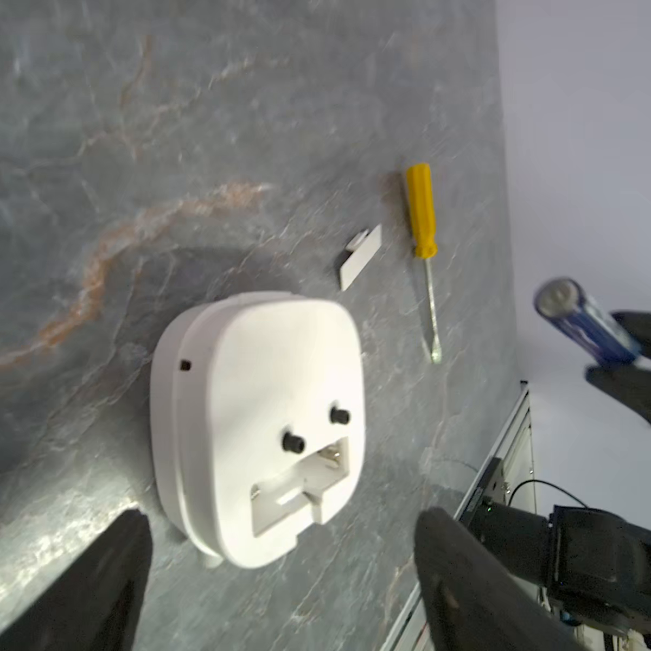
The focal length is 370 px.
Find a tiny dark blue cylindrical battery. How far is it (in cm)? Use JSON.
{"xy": [563, 304], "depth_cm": 11.3}
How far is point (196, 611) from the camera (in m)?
0.151
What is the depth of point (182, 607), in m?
0.146
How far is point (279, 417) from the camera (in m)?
0.132
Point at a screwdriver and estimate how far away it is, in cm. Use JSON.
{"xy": [419, 174], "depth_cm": 27.3}
